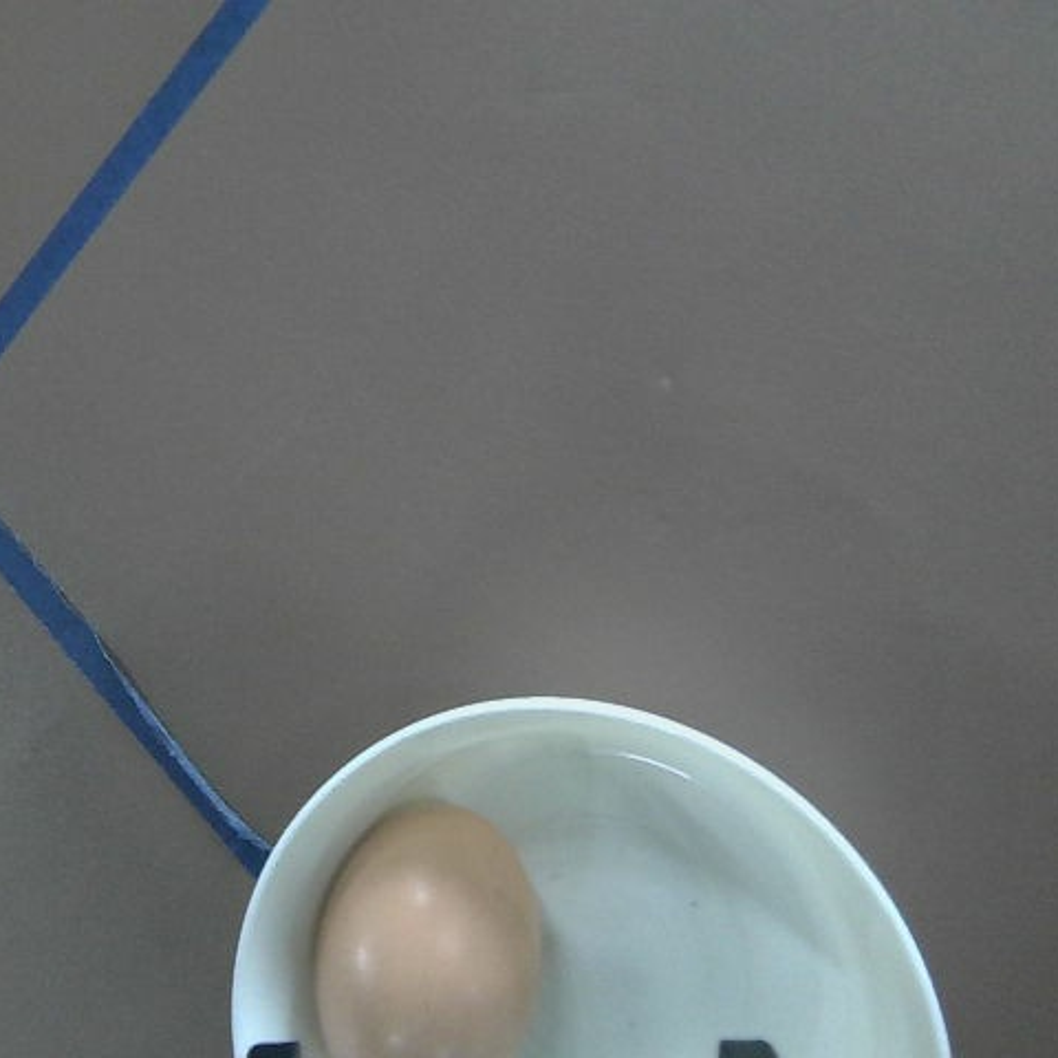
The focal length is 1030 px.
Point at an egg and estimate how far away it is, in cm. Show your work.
Location: (424, 937)
Opposite edges: (318, 929), (541, 929)
Span in the image = 541 - 318 = 223 px
True span: about 4.3 cm
Distance = focal length * true span / span in the image = 1030 * 4.3 / 223 = 19.9 cm
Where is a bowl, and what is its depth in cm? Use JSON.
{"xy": [768, 816], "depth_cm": 20.3}
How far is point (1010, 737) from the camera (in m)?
0.195
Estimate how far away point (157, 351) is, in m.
0.253
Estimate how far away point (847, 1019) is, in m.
0.197
